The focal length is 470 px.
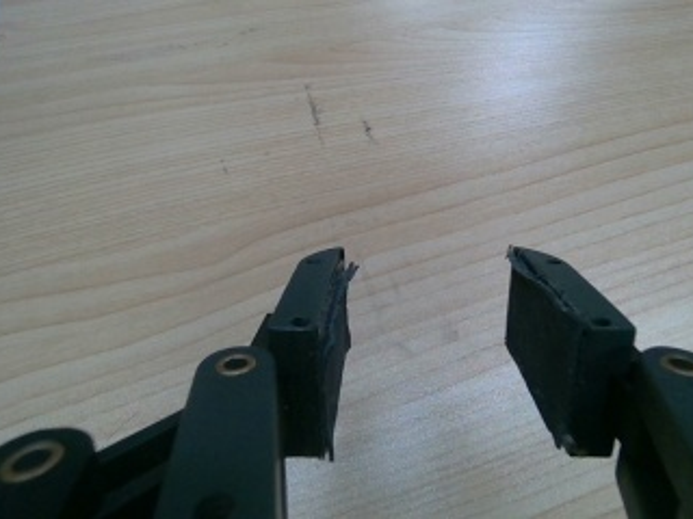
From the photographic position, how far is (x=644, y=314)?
0.497ft

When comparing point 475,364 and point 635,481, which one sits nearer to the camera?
point 635,481

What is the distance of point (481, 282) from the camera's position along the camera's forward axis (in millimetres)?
162

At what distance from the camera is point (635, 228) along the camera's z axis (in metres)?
0.17

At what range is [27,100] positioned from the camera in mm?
228

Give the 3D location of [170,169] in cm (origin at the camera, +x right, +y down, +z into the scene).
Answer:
(-7.3, -3.7, 19.9)

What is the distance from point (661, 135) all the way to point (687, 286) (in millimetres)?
78

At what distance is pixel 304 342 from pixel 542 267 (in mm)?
49

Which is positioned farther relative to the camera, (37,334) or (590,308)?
(37,334)

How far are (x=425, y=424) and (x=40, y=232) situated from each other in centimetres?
15.9

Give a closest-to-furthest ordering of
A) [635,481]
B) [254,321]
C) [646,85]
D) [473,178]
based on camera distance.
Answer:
[635,481] < [254,321] < [473,178] < [646,85]

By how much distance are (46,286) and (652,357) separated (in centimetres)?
18.4

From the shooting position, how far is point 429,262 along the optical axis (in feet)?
0.55

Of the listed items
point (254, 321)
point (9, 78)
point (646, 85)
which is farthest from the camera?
point (9, 78)

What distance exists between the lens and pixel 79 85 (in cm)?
23.3

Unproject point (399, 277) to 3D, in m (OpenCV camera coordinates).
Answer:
(0.019, 0.007, 0.165)

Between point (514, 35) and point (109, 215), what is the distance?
0.696ft

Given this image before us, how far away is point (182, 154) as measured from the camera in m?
0.20

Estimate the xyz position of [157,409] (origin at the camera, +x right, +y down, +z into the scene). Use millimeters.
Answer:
(-57, 46, 145)

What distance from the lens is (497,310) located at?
6.14 inches

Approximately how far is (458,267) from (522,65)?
0.12m

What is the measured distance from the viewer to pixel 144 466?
67mm

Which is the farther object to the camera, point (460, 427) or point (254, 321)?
point (254, 321)
